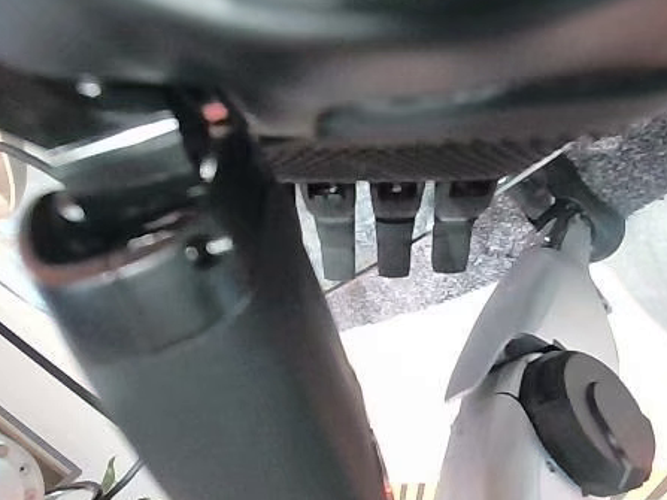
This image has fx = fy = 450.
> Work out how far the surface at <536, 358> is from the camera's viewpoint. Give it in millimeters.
266
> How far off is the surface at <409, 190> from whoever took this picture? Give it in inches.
5.6
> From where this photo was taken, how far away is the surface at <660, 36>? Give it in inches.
1.9
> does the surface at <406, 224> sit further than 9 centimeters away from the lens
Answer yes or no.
yes
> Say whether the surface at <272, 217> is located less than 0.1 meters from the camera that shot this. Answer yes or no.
yes
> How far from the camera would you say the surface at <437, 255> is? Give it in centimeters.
15.7
